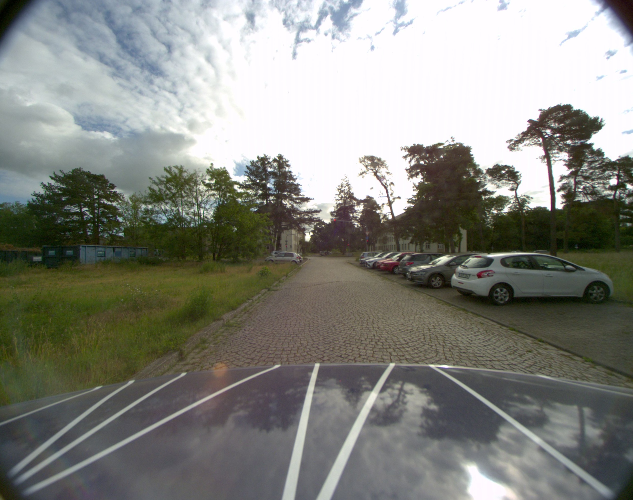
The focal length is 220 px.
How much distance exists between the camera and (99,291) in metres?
8.58

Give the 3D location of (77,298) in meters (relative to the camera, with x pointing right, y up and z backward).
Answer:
(-8.43, -1.61, -7.81)

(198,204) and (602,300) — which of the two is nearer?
(602,300)

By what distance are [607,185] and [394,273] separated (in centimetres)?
5484

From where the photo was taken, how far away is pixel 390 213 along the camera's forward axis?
4258 cm

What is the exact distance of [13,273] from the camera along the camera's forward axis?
35.3 ft

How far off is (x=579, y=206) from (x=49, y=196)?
101 m

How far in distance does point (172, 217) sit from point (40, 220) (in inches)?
1781

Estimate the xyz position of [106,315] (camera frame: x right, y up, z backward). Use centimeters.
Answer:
(-520, -154, -546)

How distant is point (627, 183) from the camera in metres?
38.2

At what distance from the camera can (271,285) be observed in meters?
10.2

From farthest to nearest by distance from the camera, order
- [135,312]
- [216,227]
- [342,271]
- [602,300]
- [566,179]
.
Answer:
[566,179], [216,227], [342,271], [602,300], [135,312]

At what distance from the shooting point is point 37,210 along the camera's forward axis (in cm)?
4043

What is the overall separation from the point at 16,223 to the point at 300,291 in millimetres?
72555

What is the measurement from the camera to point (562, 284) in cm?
611

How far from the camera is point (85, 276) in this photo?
12780mm

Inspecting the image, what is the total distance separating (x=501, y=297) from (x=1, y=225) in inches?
3278

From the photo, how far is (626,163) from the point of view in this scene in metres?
37.8

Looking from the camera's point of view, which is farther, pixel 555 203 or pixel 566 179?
pixel 566 179

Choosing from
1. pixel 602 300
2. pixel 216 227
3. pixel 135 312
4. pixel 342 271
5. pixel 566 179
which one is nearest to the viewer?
pixel 135 312

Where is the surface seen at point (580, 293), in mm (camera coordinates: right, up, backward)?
(7214, -1112, -6114)

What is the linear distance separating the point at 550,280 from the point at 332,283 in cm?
784

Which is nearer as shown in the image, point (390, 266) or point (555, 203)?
point (390, 266)
